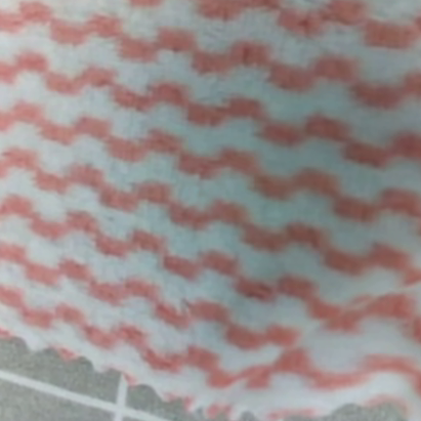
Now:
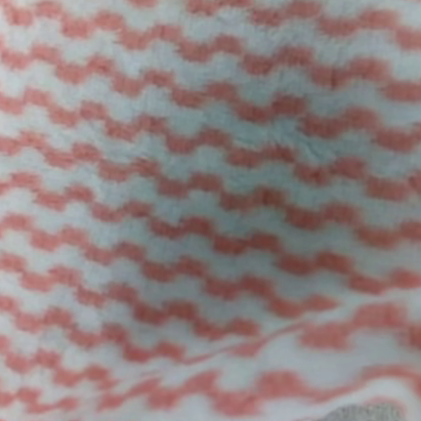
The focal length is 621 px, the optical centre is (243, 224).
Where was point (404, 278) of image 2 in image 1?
[409, 141]
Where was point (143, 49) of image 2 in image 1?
out of view
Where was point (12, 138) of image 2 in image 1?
out of view
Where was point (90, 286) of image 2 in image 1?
[51, 169]
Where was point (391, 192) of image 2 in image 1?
[395, 38]
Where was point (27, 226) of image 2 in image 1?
out of view
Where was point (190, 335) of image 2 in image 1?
[165, 220]
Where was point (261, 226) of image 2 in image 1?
[242, 90]
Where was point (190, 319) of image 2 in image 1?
[164, 202]
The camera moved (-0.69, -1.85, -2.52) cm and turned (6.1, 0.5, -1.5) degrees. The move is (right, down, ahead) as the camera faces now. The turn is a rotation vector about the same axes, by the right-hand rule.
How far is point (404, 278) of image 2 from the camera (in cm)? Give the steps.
Same point in image 1: (409, 141)
Lens distortion: small
With the camera's turn undone = (409, 141) rotated by (-6.1, -0.5, 1.5) degrees = (403, 212)
Disparity in y = 212 − 278 = -66 px
Pixels from centre = 212 − 224 = -12 px
Depth = (focal length × move down − pixels from centre × move ahead) ÷ disparity = (621 × (-1.85) − (-12) × (-2.52)) ÷ (-66) = (-1148.85 − 30.24) ÷ (-66) = -1179.09 ÷ (-66) = 17.9 cm
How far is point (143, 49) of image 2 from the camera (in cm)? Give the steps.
Same point in image 1: out of view, so can't triangulate
Estimated depth ≈ 20.3 cm
